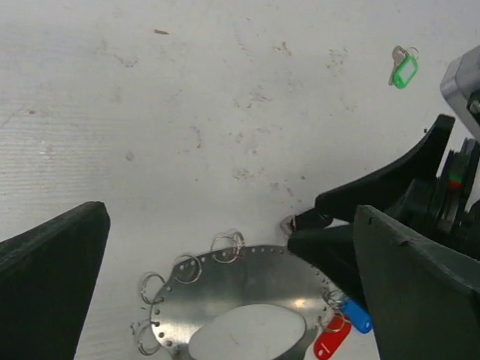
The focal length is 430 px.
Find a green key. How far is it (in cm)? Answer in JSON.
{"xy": [404, 70], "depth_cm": 50.4}
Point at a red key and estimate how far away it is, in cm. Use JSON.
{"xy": [331, 339], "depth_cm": 40.5}
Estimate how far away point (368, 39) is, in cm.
48.5
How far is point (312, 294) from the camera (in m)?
0.403
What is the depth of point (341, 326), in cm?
41.2
